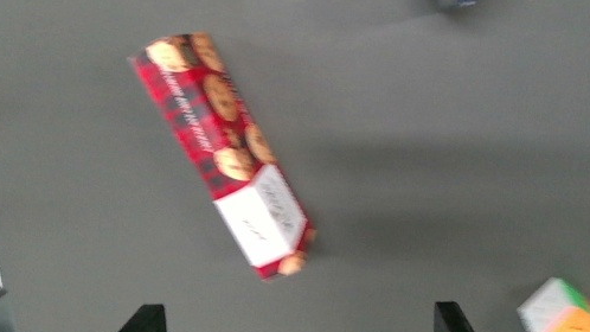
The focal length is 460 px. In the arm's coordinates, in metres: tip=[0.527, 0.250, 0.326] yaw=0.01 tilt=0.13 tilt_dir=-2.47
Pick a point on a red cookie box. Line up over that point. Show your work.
Red cookie box: pixel (222, 154)
Where the gripper would land: (347, 131)
Gap right in the image ≈ -0.106 m
Gap up in the image ≈ -0.006 m
Image right, in the arm's axes = (cos(yaw), sin(yaw)) = (cos(0.01), sin(0.01)) = (1.000, 0.010)
Image up, in the arm's axes = (-sin(yaw), cos(yaw)) = (-0.010, 1.000)
Move = gap right * image right + gap up * image up = -0.106 * (1.000, 0.010) + (-0.006) * (-0.010, 1.000) = (-0.106, -0.007) m
Target = tip + move = (0.527, 0.250) + (-0.106, -0.007) = (0.421, 0.243) m
Length of the move = sqrt((-0.106)^2 + (-0.007)^2) = 0.106 m
Lined up already (within 0.02 m)? 0.106 >= 0.02, so no
